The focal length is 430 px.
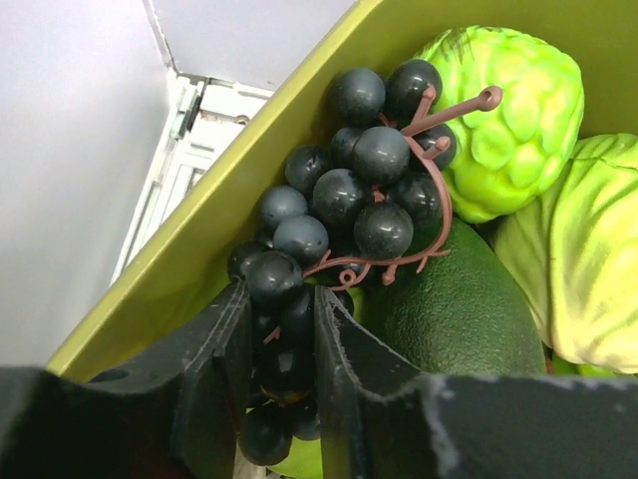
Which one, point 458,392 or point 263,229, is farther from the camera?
point 263,229

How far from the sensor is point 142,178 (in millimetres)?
313

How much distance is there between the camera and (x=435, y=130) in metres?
0.141

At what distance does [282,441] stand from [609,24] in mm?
184

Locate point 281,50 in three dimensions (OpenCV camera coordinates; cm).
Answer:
(-2.5, -12.5, 28.5)

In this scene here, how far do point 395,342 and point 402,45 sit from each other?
0.355ft

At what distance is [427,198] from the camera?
0.441 feet

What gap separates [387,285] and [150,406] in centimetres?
11.0

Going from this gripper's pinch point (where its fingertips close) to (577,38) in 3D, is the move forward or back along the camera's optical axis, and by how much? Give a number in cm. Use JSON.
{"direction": "forward", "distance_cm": 2.0}

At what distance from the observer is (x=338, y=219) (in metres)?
0.136

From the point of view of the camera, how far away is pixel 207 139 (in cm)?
32.9

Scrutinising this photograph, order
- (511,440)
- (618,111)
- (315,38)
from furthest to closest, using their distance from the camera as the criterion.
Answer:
(315,38) > (618,111) > (511,440)

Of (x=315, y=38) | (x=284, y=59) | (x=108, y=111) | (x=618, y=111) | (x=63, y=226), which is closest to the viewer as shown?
(x=618, y=111)

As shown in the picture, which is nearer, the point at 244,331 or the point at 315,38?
the point at 244,331

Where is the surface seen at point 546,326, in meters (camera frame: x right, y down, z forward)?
(0.093, 0.036, 0.181)

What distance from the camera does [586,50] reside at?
171mm

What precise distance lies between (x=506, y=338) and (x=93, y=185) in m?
0.229

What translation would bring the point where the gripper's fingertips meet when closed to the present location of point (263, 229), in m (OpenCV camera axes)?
(-0.007, -0.022, 0.005)

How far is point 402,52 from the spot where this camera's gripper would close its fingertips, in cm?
10.1

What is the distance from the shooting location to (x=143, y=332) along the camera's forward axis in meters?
0.131

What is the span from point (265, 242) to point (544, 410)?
12.3cm

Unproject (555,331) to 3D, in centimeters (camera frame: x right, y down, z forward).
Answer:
(9.5, 3.7, 17.8)

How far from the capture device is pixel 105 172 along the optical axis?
258 mm

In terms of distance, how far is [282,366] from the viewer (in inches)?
5.16

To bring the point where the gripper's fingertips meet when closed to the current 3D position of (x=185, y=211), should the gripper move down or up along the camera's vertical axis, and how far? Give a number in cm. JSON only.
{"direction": "up", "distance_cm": 2.6}

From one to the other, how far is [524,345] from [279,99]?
108 millimetres

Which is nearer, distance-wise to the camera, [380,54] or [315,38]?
[380,54]
